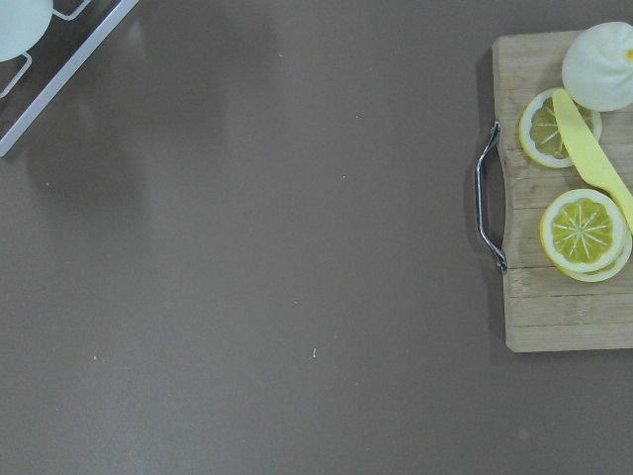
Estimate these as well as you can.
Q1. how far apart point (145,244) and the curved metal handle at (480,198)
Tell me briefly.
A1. Just about 27 centimeters.

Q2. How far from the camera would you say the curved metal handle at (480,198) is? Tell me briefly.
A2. Looks like 36 centimeters.

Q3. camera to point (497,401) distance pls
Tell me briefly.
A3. It's about 37 centimeters away.

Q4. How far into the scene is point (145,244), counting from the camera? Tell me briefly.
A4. 38 centimeters from the camera.

